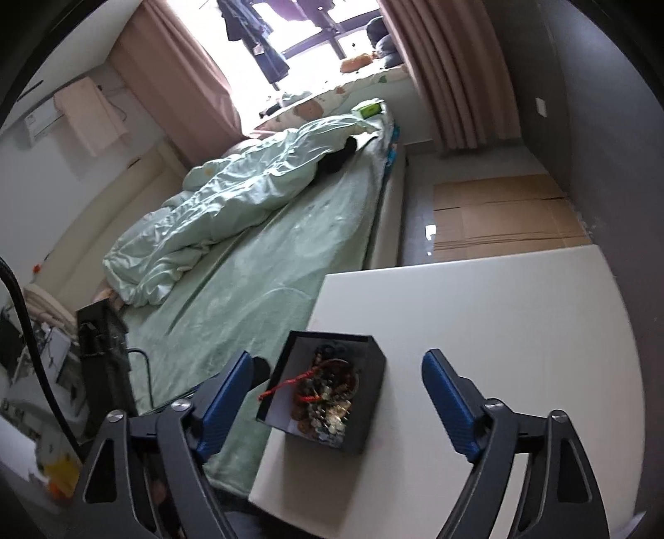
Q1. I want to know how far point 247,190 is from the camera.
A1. 711 mm

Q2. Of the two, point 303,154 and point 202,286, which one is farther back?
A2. point 303,154

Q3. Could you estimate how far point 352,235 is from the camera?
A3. 534 mm

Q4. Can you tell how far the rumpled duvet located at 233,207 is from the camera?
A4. 701 mm

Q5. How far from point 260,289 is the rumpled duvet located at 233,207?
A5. 364 mm

